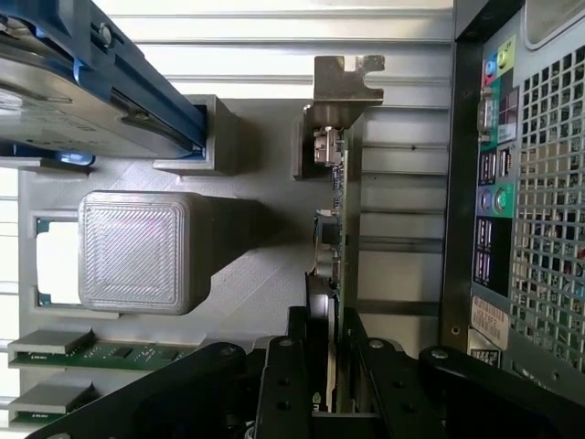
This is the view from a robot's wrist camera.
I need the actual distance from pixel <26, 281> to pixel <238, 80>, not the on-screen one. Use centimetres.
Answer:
About 19.0 centimetres apart.
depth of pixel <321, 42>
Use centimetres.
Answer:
Estimated at 22.3 centimetres.
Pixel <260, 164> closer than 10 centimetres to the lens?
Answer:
Nope.
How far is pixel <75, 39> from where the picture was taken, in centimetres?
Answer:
Its depth is about 8.3 centimetres.
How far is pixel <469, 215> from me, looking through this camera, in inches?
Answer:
Close to 7.9 inches.
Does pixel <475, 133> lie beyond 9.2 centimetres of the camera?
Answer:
Yep.
